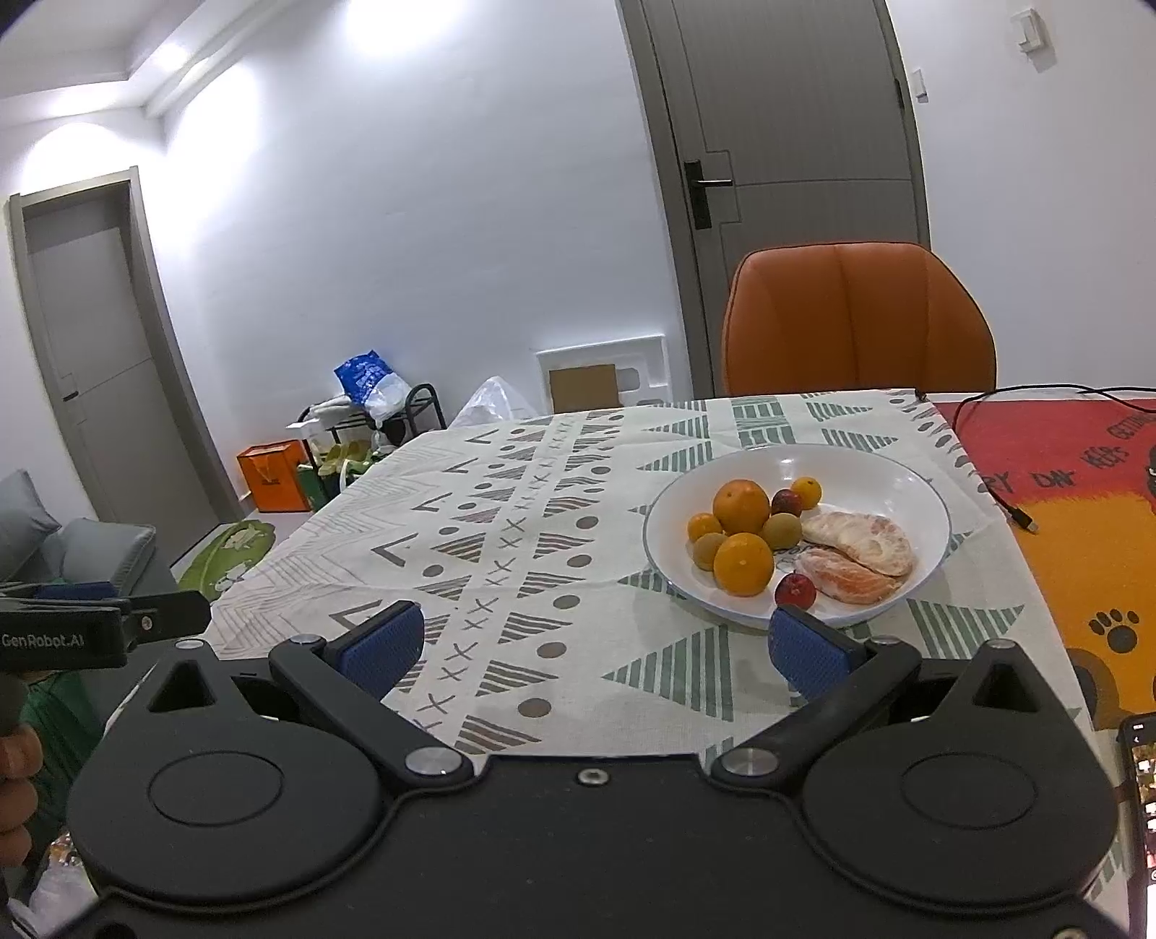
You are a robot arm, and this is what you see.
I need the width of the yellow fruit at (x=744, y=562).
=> Around 1.5 in.
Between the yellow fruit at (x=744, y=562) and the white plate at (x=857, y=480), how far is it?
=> Around 5.4 in.
